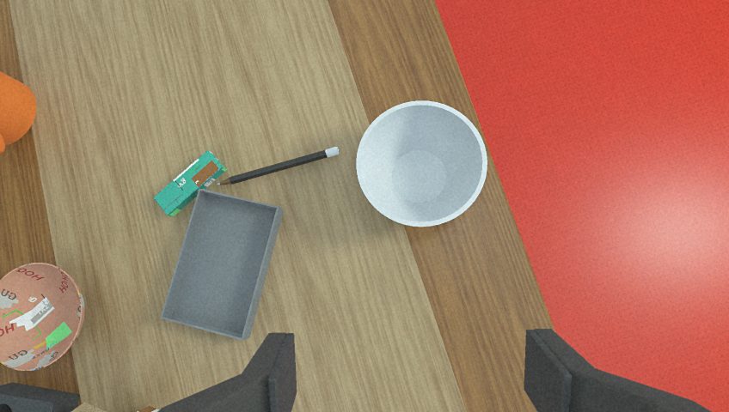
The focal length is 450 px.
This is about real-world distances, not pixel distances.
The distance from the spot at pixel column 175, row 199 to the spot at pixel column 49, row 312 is 6.8 inches.
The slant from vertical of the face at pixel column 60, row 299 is 90°.
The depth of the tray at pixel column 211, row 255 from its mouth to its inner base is 0.7 inches.
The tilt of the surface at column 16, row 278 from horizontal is 59°.
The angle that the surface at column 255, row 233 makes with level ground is 0°.
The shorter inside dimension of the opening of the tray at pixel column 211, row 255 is 3.2 inches.
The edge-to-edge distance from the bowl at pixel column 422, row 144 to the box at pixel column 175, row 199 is 5.9 inches.
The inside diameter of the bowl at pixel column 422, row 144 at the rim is 4.3 inches.
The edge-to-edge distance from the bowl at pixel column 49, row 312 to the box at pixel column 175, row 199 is 4.1 inches.
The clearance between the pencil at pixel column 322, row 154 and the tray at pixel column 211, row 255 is 0.4 inches.
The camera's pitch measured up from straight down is 11°.
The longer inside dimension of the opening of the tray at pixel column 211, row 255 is 5.1 inches.
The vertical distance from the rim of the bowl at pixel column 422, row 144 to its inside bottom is 2.1 inches.
